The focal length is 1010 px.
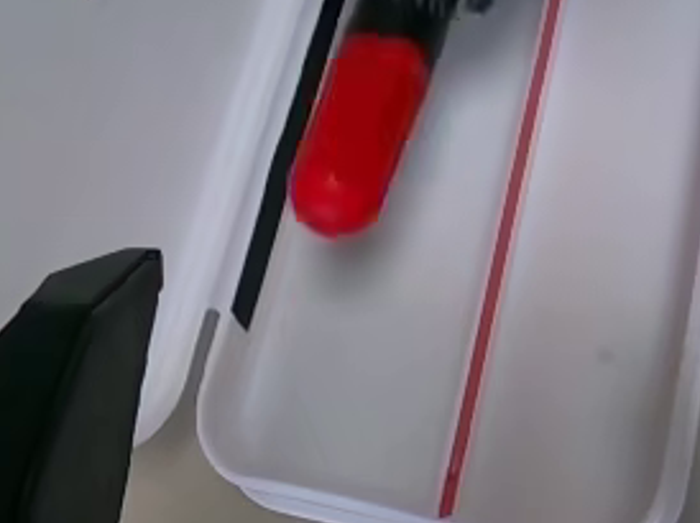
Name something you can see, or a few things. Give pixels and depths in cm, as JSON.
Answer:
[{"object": "red marker pen", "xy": [394, 36], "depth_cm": 18.3}]

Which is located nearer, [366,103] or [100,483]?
[100,483]

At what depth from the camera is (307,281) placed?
0.659 feet

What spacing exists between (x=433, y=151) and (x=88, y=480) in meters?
0.12

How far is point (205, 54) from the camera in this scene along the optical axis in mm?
201

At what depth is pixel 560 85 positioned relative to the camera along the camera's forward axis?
202 millimetres

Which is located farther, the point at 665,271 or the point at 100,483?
the point at 665,271

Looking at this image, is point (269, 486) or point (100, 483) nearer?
point (100, 483)

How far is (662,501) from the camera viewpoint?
0.543ft

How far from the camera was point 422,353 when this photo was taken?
0.19 metres

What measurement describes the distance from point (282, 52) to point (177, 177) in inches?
1.53

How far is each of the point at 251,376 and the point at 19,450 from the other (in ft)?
0.37

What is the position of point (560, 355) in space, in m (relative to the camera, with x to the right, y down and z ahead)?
(0.038, 0.017, 0.182)

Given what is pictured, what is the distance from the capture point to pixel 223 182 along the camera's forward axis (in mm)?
203

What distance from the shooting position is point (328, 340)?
19.5cm

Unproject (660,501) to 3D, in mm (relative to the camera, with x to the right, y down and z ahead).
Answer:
(52, 40, 166)

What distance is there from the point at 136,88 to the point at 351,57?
0.04 meters

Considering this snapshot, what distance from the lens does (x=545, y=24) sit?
0.21 m
